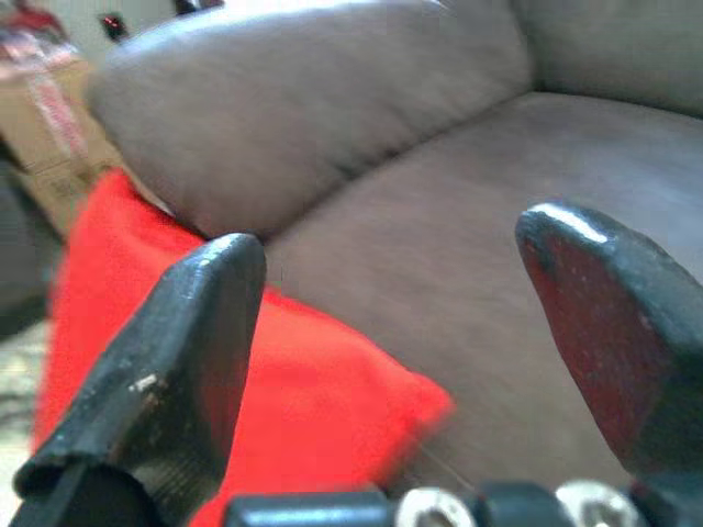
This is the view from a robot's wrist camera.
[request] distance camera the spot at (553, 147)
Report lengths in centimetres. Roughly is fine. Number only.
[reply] 46
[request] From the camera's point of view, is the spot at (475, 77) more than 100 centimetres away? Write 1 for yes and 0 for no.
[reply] 0
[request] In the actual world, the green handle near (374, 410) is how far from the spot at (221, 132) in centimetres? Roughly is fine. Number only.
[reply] not in view
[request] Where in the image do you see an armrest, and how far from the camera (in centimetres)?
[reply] (309, 99), 43 centimetres
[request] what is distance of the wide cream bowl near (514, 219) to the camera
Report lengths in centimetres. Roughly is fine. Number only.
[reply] wide cream bowl not found
